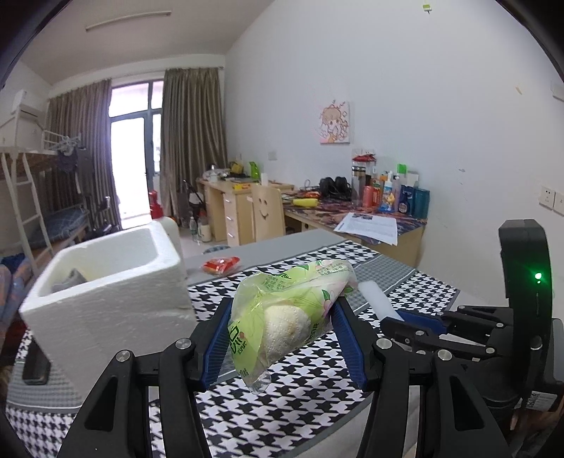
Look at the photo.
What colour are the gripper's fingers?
Black
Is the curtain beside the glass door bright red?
No, it's grey-brown
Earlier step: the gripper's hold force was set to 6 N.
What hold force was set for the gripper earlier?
6 N
The spot at <247, 205> is how far from the camera? Measure in millimetres. Answer in a sentence.
The camera is 1735mm from the spot at <247, 205>.
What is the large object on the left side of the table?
A white box or bin
